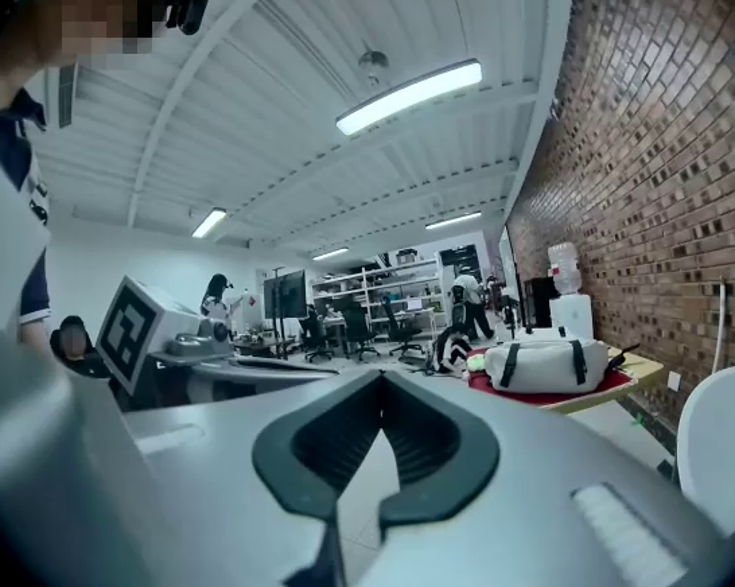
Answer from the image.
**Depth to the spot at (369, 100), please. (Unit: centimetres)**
about 110.5 cm

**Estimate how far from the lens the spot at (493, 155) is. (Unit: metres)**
about 2.268 m

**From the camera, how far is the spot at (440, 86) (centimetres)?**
about 93.7 cm

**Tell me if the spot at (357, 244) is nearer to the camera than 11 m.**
yes

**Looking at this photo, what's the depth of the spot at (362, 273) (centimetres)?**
about 521.1 cm

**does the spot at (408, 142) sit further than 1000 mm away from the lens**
yes

